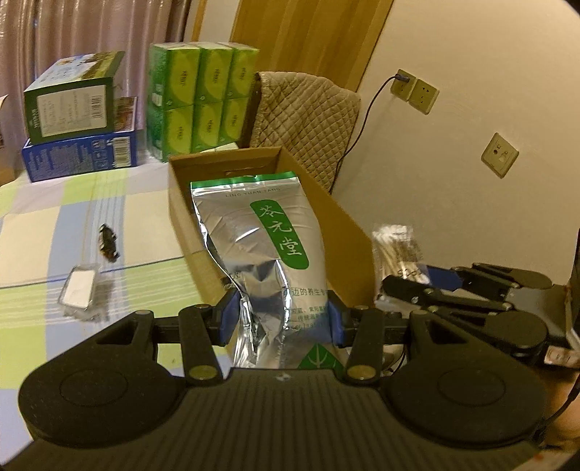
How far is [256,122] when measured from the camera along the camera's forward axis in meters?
0.74

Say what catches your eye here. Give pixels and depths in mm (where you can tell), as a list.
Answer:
- small clear packet [80, 292]
- silver foil pouch [261, 261]: 139 mm
- table [73, 203]: 419 mm
- open cardboard box [348, 225]: 393 mm

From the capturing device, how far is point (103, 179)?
0.48m

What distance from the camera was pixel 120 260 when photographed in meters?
0.38

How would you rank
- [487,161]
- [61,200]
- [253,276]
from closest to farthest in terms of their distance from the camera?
[253,276]
[61,200]
[487,161]

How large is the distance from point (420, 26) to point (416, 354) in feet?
3.10

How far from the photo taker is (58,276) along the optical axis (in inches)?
12.47

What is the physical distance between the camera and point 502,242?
1.804ft

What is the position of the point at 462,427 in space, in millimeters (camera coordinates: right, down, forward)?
(37, 41, 35)

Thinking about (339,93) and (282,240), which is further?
(339,93)

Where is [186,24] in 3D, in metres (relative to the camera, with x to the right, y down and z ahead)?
(-0.501, -1.065, 1.039)

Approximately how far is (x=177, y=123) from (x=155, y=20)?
1.00 meters

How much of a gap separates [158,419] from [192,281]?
1.238 ft

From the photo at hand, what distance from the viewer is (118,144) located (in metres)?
0.48

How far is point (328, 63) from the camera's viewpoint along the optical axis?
2.485 ft

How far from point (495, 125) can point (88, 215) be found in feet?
3.14

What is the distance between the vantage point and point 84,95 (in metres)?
0.36

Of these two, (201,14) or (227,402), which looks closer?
(227,402)
